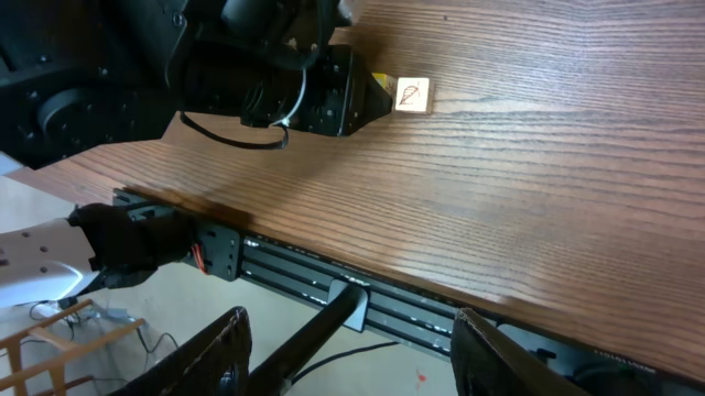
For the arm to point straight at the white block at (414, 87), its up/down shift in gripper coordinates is 2.6cm up.
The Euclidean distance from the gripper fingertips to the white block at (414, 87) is 28.1cm.
